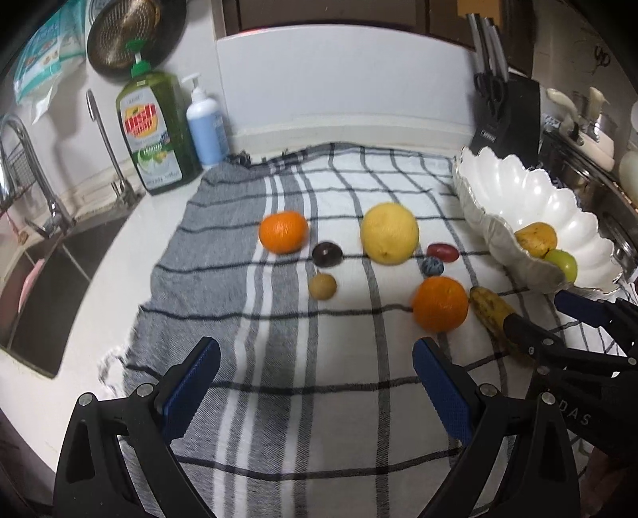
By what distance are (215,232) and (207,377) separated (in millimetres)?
215

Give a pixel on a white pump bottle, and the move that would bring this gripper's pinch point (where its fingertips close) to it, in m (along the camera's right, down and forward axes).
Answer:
(205,124), offset (-0.182, -0.278, 0.193)

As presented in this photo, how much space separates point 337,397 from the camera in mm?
153

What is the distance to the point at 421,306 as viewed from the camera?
0.171m

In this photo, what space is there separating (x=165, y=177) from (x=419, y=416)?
18.52 inches

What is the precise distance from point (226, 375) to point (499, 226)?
0.254m

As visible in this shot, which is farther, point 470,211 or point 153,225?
point 153,225

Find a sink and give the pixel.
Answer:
[44, 295]

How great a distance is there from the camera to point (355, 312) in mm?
196

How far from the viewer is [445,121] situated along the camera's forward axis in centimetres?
40.7

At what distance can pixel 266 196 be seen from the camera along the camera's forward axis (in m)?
0.319

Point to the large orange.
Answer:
(440, 304)

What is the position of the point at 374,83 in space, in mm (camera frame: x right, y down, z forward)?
(109, -351, 350)

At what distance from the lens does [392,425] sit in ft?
0.446

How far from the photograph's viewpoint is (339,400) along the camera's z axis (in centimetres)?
15.1

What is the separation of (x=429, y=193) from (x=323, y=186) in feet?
0.493

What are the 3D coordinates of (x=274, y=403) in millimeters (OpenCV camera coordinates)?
(-29, 92, 150)

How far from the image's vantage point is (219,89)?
0.333 metres

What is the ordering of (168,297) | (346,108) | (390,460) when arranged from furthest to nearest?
(346,108) → (168,297) → (390,460)

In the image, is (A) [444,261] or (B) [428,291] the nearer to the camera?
(B) [428,291]
